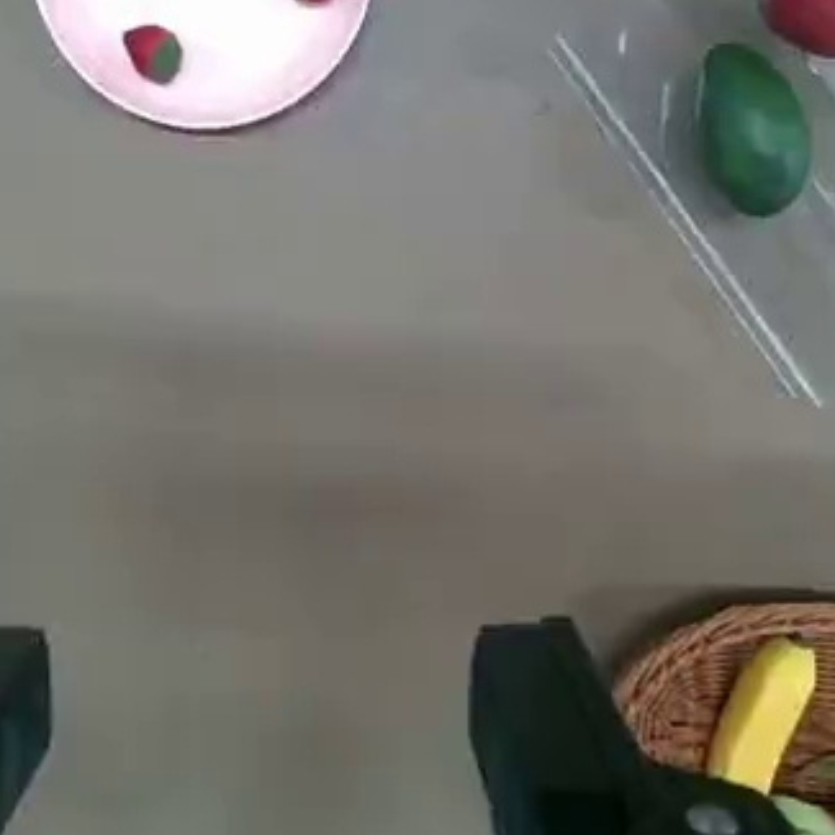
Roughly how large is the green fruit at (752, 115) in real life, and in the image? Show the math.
Actual size ≈ 9.3 cm
Opposite edges: (747, 47), (761, 216)
Size in pixels = sqrt((761 - 747)^2 + (216 - 47)^2) = 170 px
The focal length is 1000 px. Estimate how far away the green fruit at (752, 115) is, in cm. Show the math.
Depth = focal length * actual size / size in pixels = 1000 * 9.3 / 170 = 54.7 cm
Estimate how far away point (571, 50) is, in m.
0.602
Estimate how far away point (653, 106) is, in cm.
61.0
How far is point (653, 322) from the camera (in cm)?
63.4
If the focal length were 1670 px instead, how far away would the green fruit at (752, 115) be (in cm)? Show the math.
Depth = focal length * actual size / size in pixels = 1670 * 9.3 / 170 = 91.4 cm
